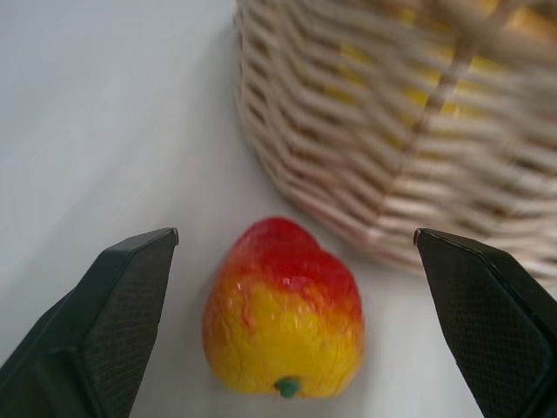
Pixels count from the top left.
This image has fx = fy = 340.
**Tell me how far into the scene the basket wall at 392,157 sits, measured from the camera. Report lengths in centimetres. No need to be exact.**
~11 centimetres

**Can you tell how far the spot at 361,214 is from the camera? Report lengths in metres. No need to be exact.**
~0.13 metres

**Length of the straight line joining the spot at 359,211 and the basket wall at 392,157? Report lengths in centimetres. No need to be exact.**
~3 centimetres

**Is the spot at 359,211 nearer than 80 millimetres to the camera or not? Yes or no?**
No

